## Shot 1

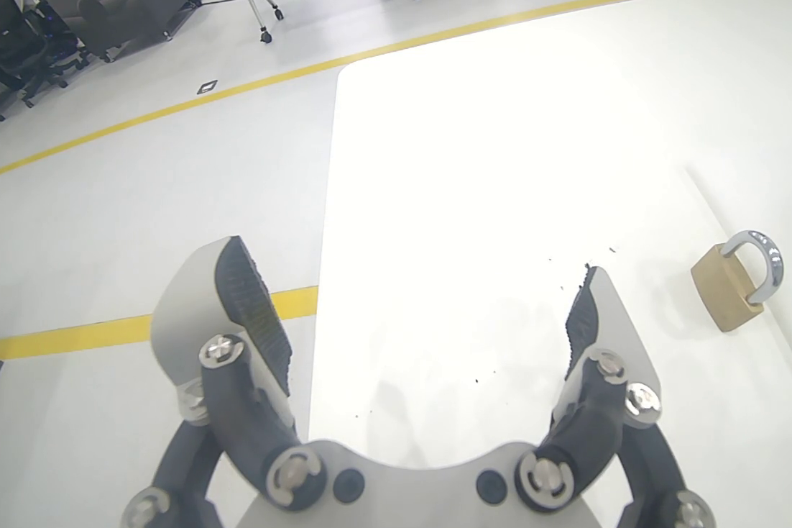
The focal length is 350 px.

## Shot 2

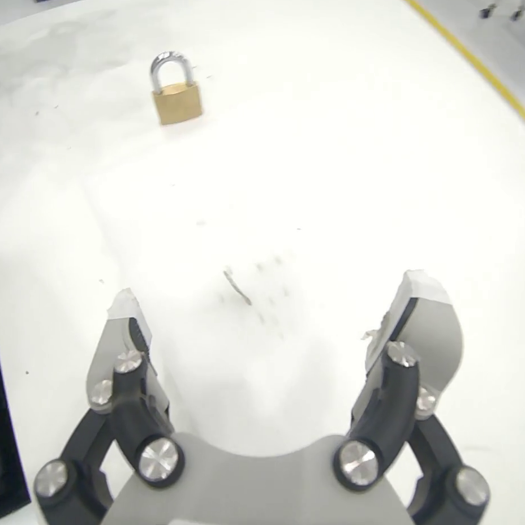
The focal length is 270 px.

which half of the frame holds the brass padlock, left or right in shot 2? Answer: left
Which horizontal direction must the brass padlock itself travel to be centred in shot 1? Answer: left
